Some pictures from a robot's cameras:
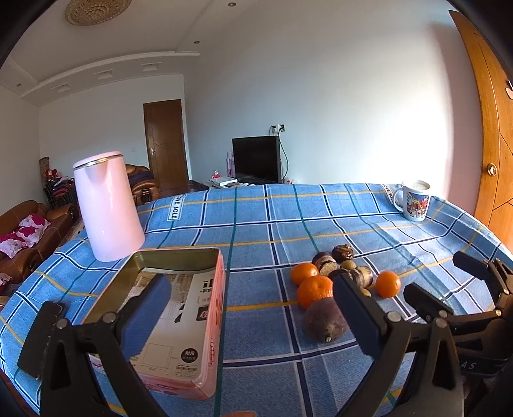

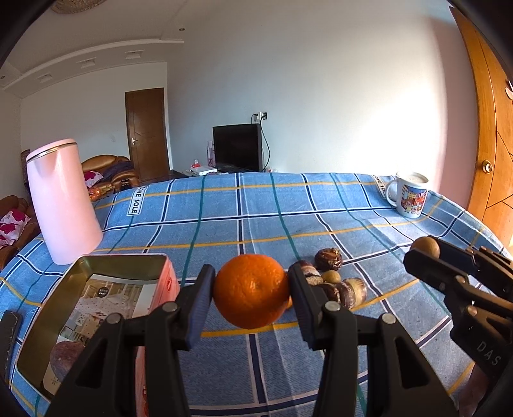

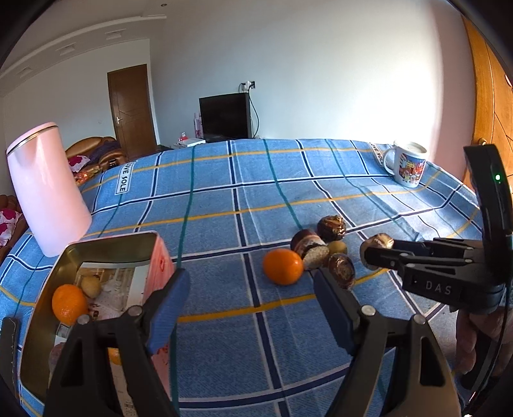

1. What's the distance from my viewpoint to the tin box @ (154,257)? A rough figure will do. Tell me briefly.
15 cm.
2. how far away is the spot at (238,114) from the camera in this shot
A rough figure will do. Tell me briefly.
About 150 cm.
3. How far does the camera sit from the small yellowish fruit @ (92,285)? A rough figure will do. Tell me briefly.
Depth: 15 cm.
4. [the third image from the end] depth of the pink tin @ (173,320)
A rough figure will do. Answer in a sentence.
Its depth is about 21 cm.
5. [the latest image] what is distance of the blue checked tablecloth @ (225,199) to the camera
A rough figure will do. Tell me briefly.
About 32 cm from the camera.
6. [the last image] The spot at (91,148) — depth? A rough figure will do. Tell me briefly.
Approximately 240 cm.
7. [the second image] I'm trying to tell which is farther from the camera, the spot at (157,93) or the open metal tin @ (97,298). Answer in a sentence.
The spot at (157,93) is deeper.
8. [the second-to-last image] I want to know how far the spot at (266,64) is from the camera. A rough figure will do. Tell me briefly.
Estimated at 136 cm.
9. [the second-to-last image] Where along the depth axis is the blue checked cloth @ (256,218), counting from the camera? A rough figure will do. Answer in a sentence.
That's 37 cm.
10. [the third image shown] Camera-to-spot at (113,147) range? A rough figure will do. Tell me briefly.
Close to 256 cm.
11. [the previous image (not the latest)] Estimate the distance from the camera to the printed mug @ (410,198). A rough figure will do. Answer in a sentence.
The printed mug @ (410,198) sits about 35 cm away.
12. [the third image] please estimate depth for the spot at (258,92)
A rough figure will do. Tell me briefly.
Depth: 145 cm.
